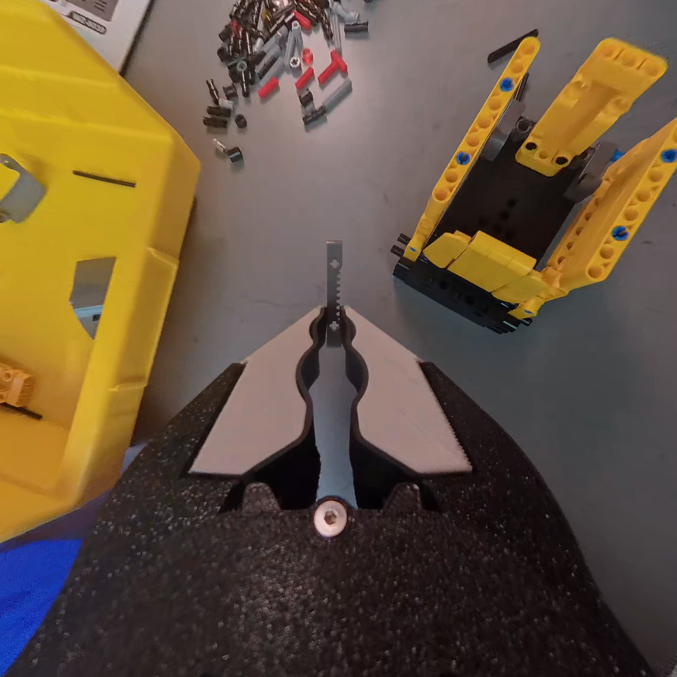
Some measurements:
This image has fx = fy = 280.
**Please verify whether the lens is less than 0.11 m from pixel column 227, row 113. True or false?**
False.

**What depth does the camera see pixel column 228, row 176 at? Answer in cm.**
Maybe 20 cm.

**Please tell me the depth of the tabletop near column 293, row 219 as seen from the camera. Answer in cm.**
19 cm from the camera.

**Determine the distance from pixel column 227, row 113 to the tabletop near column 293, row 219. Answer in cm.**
Approximately 9 cm.

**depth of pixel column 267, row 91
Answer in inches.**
8 in.

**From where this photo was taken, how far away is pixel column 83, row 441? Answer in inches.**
Approximately 6 in.

